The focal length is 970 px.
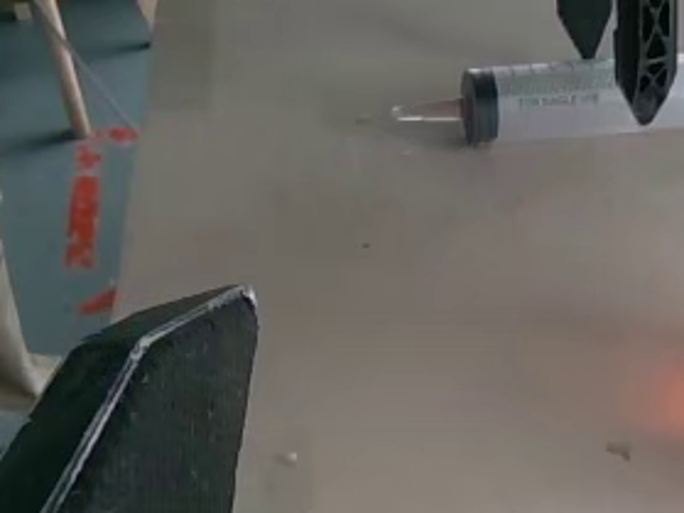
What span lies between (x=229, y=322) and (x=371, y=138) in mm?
361

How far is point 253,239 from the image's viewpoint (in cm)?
40.4

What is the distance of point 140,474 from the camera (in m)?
0.075

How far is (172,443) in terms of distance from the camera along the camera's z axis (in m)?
0.081

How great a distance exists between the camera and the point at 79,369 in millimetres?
80

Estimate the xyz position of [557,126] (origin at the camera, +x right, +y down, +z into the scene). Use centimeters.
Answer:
(9.9, -5.9, 43.8)

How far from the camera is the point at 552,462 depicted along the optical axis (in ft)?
1.041

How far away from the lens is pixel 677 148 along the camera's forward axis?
44.6 centimetres

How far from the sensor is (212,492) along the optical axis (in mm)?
89

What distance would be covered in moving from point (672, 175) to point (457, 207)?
10.4cm

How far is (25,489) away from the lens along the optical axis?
0.067m

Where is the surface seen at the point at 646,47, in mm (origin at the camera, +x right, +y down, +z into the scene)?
(129, -88, 399)

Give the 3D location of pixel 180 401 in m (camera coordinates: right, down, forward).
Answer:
(-0.013, 0.012, 0.083)

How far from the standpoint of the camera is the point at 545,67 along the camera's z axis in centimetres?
43.6

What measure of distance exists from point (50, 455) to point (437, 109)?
1.353ft

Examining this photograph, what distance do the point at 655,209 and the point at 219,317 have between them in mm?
352
